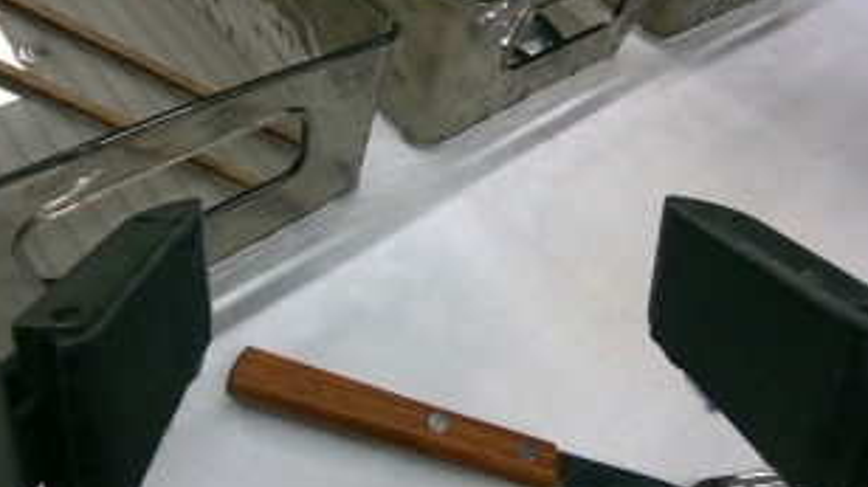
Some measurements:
### I'm about to grab the wooden handle @ (x=271, y=381). How wide is it (mm)? Just the number.
12

### how long the wooden handle @ (x=271, y=381) is (mm)? Just the number.
97

### distance from camera to the wooden handle @ (x=271, y=381) (mm)? Just the number.
177

